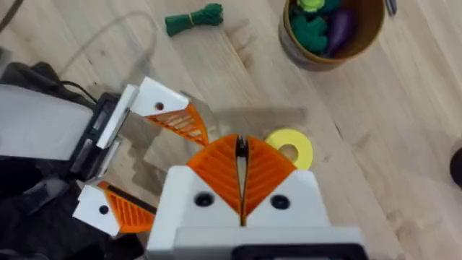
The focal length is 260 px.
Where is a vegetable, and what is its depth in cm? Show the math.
Pixel: (342, 19)
Endpoints: (327, 31), (352, 34)
Span in the image = √((352 - 327)² + (34 - 31)²) = 25 px
Physical span ≈ 4.1 cm
Distance = focal length × physical span / span in the image = 260 × 4.1 / 25 = 42.6 cm
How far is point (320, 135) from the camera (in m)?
0.475
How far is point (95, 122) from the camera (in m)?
0.265
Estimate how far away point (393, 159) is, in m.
0.483
